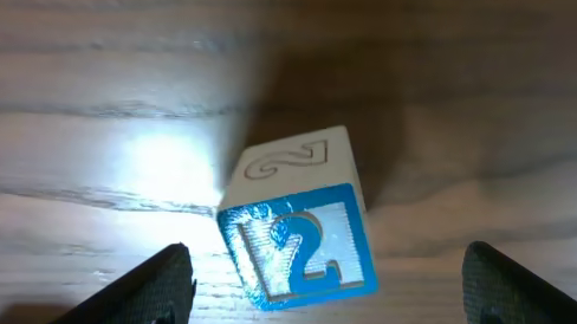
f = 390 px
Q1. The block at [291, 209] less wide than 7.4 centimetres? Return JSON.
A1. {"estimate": true}

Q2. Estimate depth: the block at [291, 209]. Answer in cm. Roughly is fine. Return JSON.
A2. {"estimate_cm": 8}

